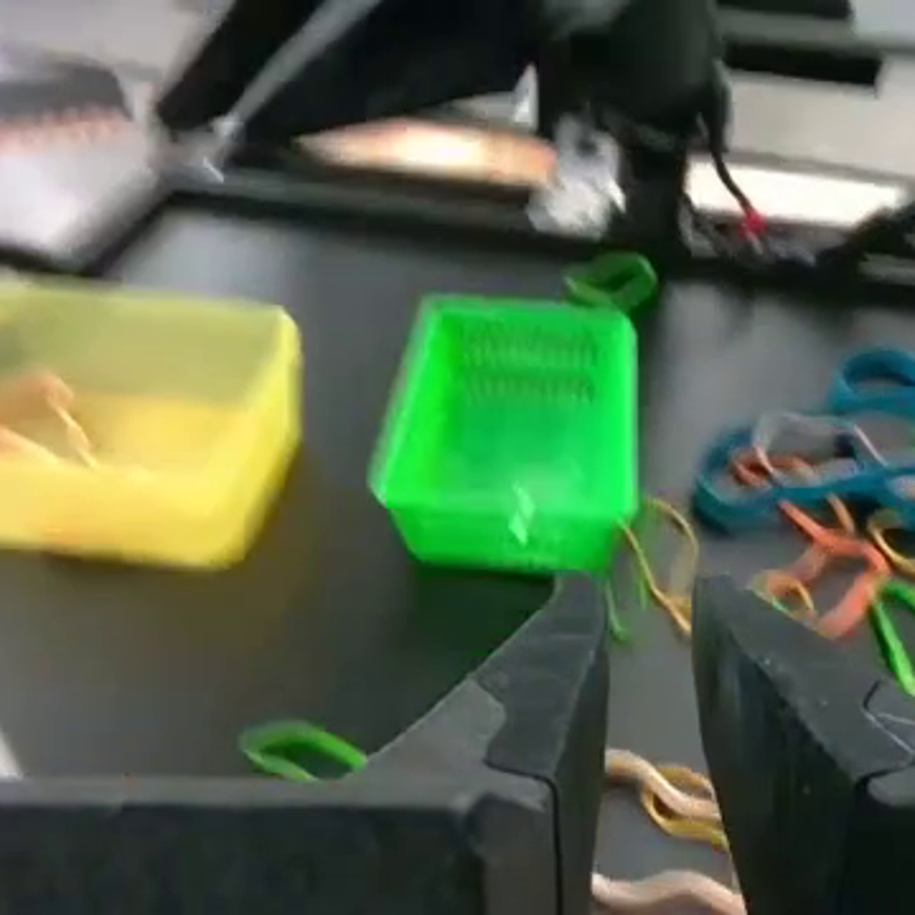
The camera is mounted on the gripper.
Is the green basket at (504,468) positioned to the left or right of the gripper in this frame?
Answer: Left
distance left right from fingers to the yellow basket at (176,367)? Answer in inches. No need to be exact.
Answer: 9 in left
Find the depth of the yellow basket at (176,367). Answer in inches. No need to be exact.
Answer: 18 in
